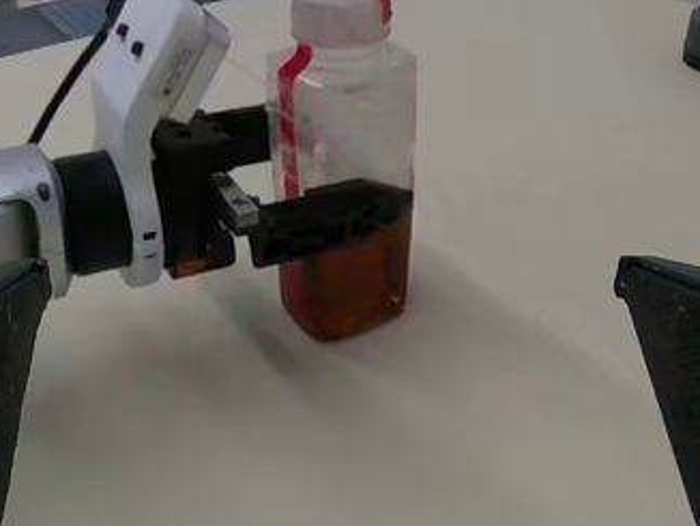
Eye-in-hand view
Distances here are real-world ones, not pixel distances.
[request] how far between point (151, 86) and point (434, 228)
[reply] 217 mm
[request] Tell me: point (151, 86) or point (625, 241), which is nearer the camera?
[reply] point (151, 86)
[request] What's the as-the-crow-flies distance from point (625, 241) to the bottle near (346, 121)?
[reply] 189 mm
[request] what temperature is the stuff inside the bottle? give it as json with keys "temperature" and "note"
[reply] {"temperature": null, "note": "can't tell the temperature from a photo"}
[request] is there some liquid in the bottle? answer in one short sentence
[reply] yes, there's some liquid in the bottom part of it.
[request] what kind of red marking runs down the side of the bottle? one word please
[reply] stripe
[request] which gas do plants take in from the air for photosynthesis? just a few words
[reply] carbon dioxide
